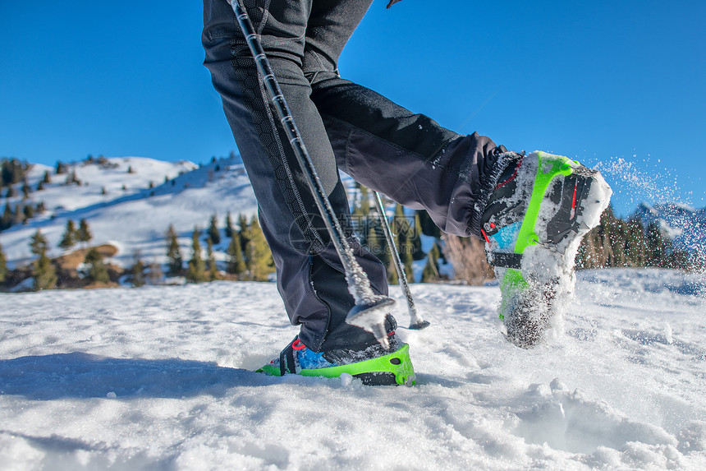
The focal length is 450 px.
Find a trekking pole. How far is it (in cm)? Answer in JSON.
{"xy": [401, 269], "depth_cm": 98.2}
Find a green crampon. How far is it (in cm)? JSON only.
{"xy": [533, 213], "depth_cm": 65.5}
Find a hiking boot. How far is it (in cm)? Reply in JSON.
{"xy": [538, 236], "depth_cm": 66.0}
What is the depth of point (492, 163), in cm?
67.0
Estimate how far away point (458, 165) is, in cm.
67.3
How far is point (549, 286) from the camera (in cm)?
67.0
